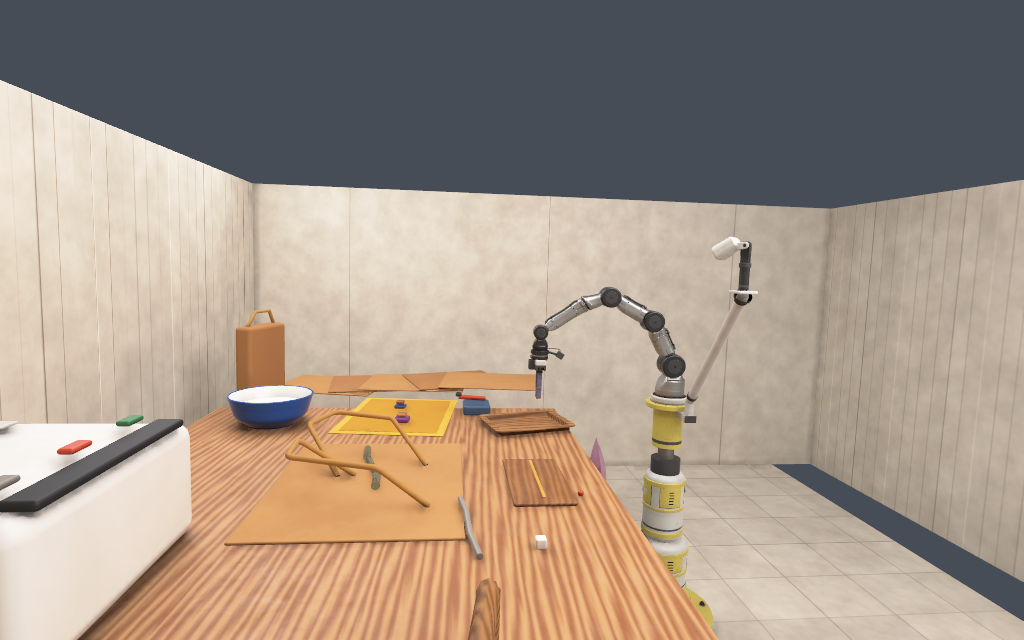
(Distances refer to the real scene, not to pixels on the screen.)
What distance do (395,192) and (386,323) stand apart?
853 millimetres

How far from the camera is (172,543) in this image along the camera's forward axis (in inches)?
48.97

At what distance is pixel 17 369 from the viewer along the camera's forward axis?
64.73 inches

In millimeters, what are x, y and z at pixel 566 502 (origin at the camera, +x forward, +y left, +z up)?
(1549, -150, -504)

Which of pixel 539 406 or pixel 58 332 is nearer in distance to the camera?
pixel 58 332

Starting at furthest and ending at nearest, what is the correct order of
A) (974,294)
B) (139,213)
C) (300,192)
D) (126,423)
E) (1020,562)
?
(300,192), (974,294), (1020,562), (139,213), (126,423)

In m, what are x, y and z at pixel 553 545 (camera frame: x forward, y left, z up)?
(1.329, -0.098, -0.534)

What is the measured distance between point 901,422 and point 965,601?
1122 mm

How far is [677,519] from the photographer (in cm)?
213.8

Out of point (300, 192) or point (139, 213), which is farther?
point (300, 192)

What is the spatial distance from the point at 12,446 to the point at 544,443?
4.931 feet

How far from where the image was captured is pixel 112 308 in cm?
209.9

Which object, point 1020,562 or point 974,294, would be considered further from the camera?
point 974,294

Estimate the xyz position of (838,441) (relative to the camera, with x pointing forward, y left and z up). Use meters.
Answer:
(3.824, -2.226, -0.828)

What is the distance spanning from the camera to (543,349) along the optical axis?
2.092 m

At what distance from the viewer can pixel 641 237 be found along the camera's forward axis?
3823 mm

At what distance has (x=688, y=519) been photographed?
3134 millimetres

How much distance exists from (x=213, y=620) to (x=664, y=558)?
1.602 meters

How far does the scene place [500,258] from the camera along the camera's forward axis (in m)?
3.736

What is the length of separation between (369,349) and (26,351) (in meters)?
2.092

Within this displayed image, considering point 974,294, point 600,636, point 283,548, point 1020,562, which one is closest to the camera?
point 600,636

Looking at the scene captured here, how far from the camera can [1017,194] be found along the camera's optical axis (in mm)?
2642

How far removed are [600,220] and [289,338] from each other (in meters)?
2.194
